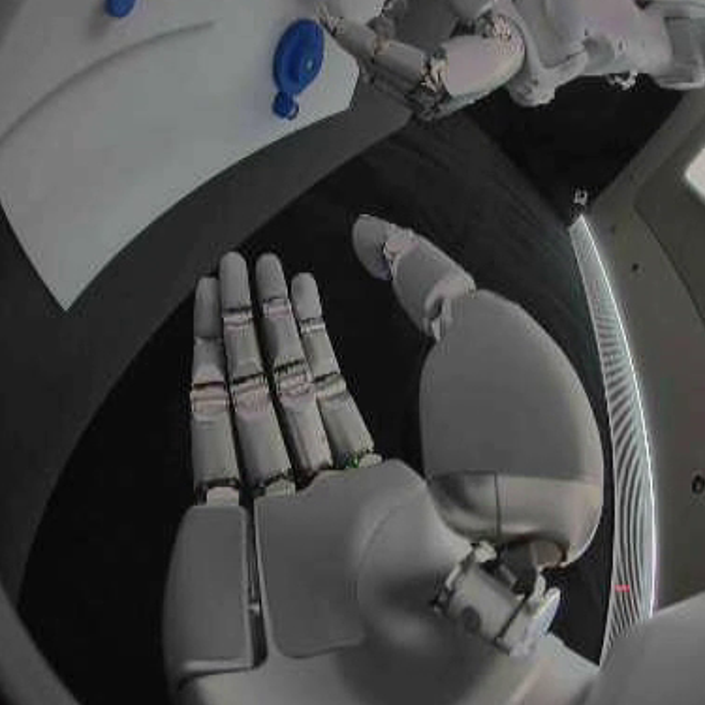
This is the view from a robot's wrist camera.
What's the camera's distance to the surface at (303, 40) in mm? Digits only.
109
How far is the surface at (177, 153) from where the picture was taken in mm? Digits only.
110
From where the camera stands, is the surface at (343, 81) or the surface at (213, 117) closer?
surface at (213, 117)
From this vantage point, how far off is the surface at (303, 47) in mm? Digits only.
111
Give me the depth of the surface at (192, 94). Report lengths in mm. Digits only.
92
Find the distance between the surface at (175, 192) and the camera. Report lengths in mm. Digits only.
127
